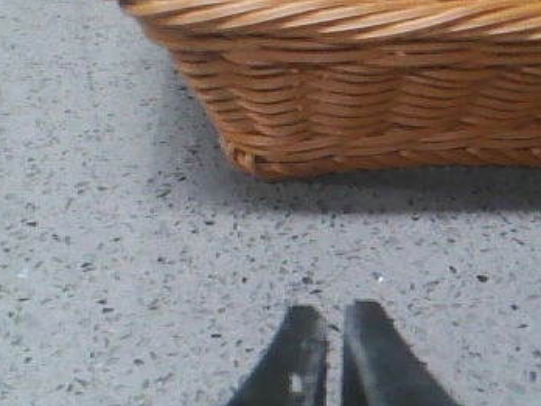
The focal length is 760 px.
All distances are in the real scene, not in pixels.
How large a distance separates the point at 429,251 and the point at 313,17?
73 millimetres

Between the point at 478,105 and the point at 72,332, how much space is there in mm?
115

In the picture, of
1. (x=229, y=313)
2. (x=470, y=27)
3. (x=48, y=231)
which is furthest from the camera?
(x=48, y=231)

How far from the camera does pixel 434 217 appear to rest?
0.701ft

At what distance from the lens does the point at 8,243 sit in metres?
0.20

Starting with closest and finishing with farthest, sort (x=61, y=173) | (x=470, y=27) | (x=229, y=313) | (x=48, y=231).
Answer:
1. (x=470, y=27)
2. (x=229, y=313)
3. (x=48, y=231)
4. (x=61, y=173)

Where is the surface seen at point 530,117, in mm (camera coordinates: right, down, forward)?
(71, -23, 204)

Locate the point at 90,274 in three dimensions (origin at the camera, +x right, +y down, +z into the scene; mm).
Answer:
(-44, 18, 195)

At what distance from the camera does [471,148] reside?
21.9cm

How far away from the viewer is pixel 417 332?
0.18 metres

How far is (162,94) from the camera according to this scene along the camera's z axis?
0.867 ft

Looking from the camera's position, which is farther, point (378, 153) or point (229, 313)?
point (378, 153)

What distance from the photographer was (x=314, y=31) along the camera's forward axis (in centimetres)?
16.6

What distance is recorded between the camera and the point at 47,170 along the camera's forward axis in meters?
0.23

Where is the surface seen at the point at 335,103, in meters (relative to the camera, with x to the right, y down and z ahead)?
(0.017, -0.026, 0.195)

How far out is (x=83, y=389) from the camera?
0.550ft

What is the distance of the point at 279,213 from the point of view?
21.4 cm

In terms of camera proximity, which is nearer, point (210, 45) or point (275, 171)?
point (210, 45)

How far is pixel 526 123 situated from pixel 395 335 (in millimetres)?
127

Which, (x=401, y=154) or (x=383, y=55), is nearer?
(x=383, y=55)

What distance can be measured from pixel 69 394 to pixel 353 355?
0.09 m

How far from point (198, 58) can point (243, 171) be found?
49mm

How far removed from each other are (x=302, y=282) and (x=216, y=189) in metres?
0.04
